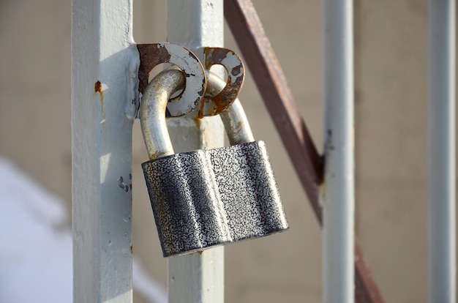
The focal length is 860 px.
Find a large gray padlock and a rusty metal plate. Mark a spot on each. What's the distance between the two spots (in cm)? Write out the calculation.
Large gray padlock: pixel (207, 180), depth ≈ 45.8 cm
Rusty metal plate: pixel (183, 64), depth ≈ 47.7 cm
Offset across the image ≈ 6.5 cm
Depth offset = 47.7 - 45.8 = 1.9 cm
Distance = √(offset across the image² + depth offset²) = √(6.5² + 1.9²) = 6.8 cm
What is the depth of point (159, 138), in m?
0.465
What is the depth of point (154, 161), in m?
0.454
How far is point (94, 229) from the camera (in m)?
0.472
